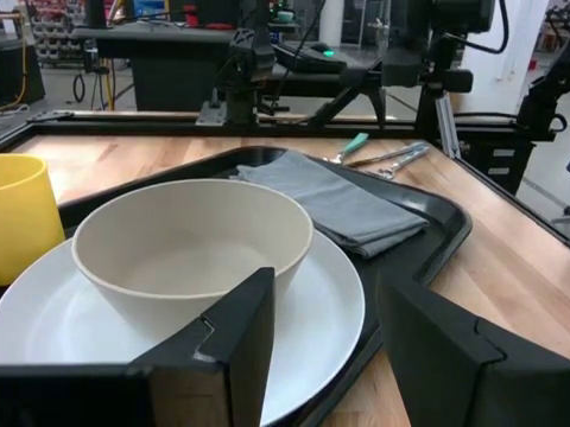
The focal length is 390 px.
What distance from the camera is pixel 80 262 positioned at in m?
0.236

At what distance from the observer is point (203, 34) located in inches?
40.11

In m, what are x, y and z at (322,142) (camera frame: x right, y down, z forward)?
(0.071, -0.134, 0.729)

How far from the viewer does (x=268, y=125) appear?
746 mm

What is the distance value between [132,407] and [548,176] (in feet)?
11.657

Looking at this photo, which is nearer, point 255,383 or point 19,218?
point 255,383

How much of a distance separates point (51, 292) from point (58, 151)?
0.420 m

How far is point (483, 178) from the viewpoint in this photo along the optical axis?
1.953 feet

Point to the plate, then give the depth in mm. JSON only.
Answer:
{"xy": [323, 344], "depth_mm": 267}

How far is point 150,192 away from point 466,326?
299 mm

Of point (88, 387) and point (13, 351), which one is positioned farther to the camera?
point (13, 351)

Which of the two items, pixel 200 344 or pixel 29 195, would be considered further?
pixel 29 195

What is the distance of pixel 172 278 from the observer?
329 mm

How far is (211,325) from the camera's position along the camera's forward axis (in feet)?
0.231

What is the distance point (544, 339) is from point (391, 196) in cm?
24.5

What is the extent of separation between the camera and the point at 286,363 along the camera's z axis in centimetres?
25.6

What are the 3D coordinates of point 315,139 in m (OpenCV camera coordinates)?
(0.059, -0.143, 0.745)

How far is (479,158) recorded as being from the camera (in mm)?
800
